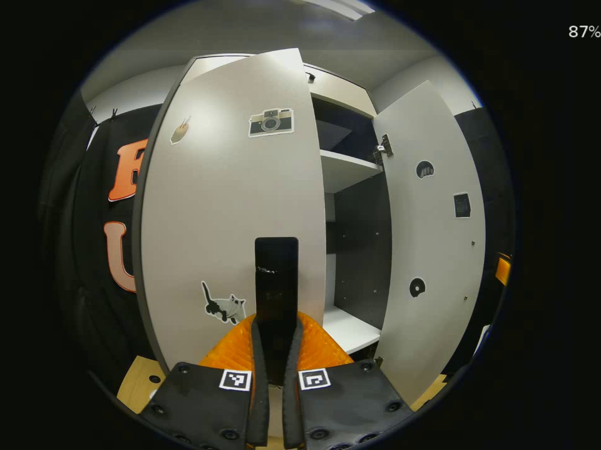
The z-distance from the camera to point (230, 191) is 16.4 centimetres.
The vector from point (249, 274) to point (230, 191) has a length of 8.3 centimetres.
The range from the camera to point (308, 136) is 18.0 centimetres.
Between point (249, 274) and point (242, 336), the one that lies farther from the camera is point (249, 274).
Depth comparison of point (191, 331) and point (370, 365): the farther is point (191, 331).
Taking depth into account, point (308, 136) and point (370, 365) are 20.8 centimetres apart.
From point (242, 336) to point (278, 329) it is 3.0 centimetres.
